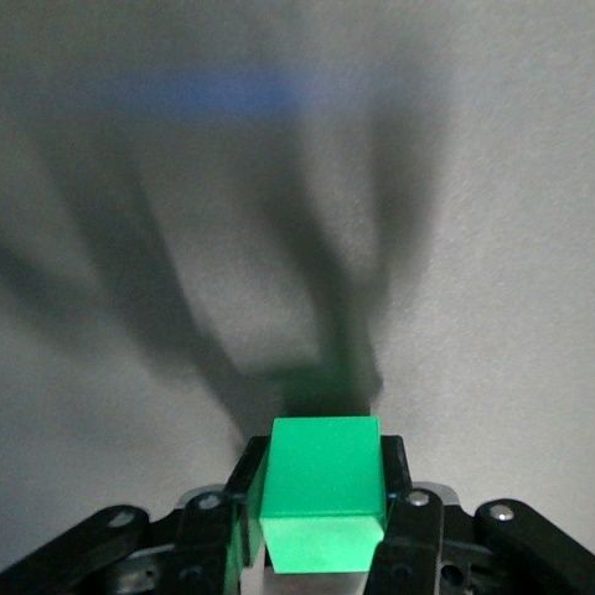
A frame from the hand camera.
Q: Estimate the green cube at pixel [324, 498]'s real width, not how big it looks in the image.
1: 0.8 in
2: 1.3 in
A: 2
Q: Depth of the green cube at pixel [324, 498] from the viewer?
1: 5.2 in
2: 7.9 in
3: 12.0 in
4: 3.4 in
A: 1
